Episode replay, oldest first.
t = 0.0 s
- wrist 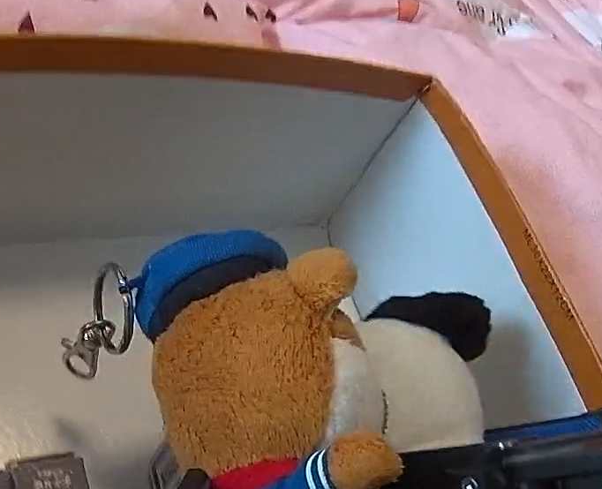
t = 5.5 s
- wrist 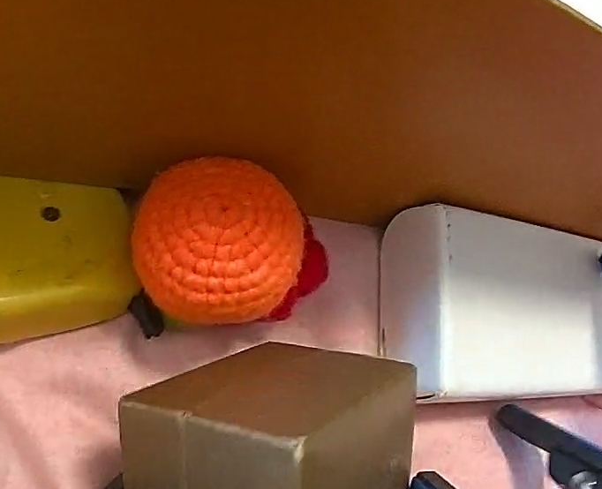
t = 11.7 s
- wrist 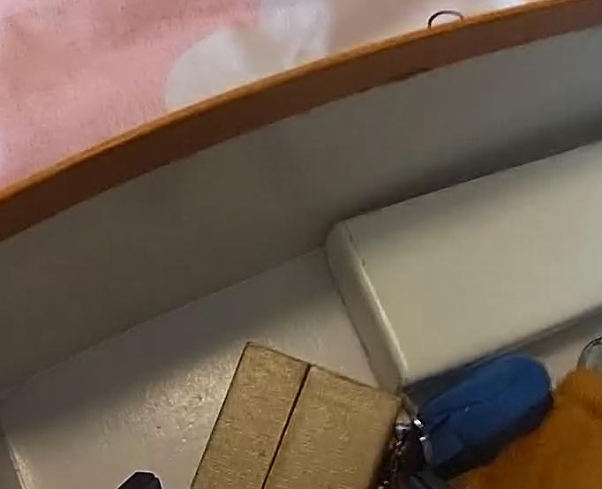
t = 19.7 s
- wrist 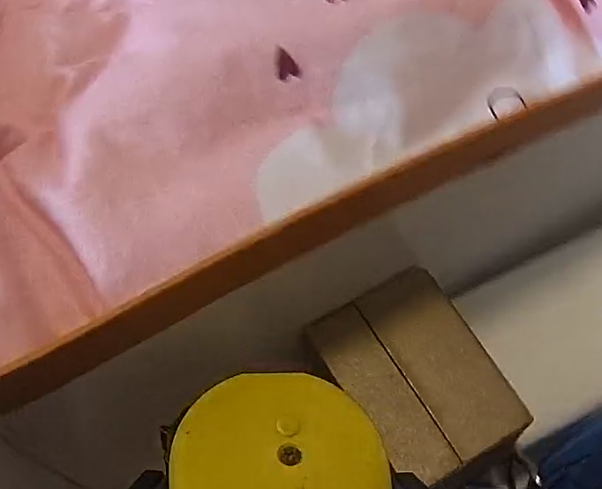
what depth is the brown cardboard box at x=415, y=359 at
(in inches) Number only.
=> 7.2
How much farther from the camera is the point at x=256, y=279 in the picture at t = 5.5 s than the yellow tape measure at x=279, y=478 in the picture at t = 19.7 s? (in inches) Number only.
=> 0.9
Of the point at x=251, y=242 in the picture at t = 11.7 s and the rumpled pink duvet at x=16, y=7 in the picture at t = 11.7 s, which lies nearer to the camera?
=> point at x=251, y=242 in the picture at t = 11.7 s
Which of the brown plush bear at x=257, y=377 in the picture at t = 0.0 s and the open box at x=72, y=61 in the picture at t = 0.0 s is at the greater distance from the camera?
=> open box
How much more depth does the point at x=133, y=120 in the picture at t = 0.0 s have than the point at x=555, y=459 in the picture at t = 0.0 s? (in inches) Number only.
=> 5.3
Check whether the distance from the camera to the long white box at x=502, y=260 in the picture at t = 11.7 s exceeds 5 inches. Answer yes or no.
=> yes
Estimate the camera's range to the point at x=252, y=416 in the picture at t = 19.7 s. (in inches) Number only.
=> 5.4
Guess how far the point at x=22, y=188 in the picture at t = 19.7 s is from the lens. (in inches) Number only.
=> 10.4
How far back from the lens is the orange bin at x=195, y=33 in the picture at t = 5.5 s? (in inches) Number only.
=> 4.5
